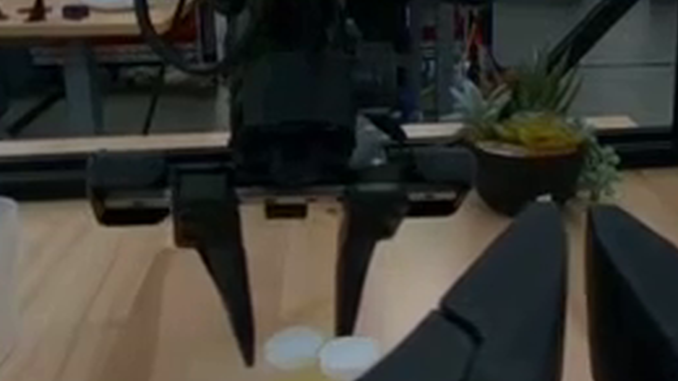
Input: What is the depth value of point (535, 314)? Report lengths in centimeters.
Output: 7.4 centimeters
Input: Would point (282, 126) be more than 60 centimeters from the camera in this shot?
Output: no
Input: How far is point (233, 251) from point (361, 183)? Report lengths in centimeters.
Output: 6.6 centimeters
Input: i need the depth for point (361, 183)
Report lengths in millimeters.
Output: 412 millimeters
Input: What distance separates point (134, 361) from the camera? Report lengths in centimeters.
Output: 52.1 centimeters
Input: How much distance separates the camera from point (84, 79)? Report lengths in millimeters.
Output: 2599 millimeters
